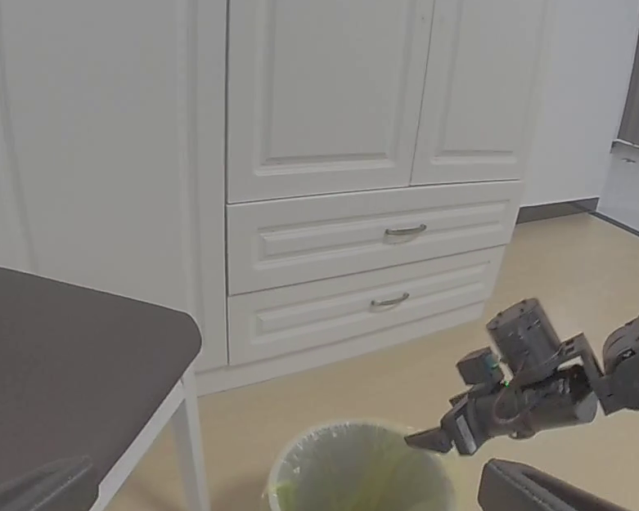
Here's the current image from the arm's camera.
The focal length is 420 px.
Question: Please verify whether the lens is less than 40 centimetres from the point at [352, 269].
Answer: No.

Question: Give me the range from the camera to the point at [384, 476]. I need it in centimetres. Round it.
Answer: 56 centimetres, roughly.

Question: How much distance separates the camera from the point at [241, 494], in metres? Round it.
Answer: It's about 0.69 metres away.

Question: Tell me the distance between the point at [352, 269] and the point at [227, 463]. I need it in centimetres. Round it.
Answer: I'd say 47 centimetres.

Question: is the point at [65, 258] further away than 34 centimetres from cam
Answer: Yes.

